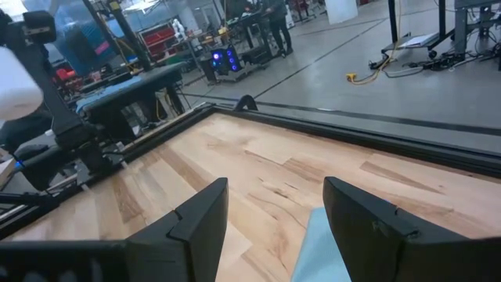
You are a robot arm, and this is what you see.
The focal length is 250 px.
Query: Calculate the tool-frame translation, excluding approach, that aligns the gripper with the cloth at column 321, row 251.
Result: The sideways and vertical offset from the gripper's axis to the cloth at column 321, row 251 is 60 mm right and 136 mm down.
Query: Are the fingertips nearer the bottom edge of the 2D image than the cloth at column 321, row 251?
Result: No.
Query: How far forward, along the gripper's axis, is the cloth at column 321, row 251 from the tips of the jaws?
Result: Approx. 103 mm.
